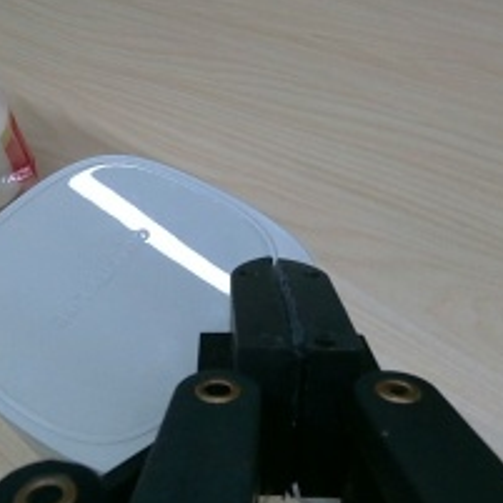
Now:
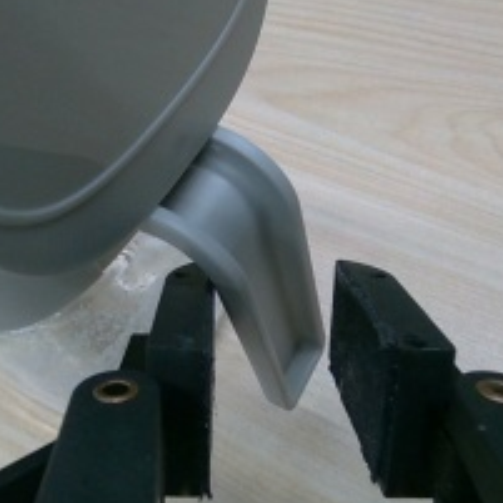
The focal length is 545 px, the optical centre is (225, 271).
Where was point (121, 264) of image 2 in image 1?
hidden
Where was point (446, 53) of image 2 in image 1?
[476, 238]
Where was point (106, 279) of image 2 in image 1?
hidden
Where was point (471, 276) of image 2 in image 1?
hidden
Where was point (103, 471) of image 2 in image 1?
on the gripper
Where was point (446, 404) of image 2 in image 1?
on the gripper
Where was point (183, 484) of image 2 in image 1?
on the gripper
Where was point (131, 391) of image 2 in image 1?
on the gripper
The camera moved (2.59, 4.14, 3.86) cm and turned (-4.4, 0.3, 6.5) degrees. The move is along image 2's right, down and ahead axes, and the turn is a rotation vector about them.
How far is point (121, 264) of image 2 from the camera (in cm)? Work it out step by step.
In image 1: hidden, so can't triangulate
Depth by eye ≈ 19.8 cm
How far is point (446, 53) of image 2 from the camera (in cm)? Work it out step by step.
In image 1: (476, 238)
Lens distortion: small
Without the rotation = (476, 238) rotated by (4.4, -0.3, -6.5) degrees = (467, 168)
Disparity in y = 168 - 53 = 115 px
Pixels from centre = 168 - 271 = -103 px
Depth = (focal length × move down - pixels from centre × move ahead) / disparity = (545 × 4.14 - (-103) × 3.86) / 115 = (2256.3 - (-397.58)) / 115 = 2653.88 / 115 = 23.1 cm
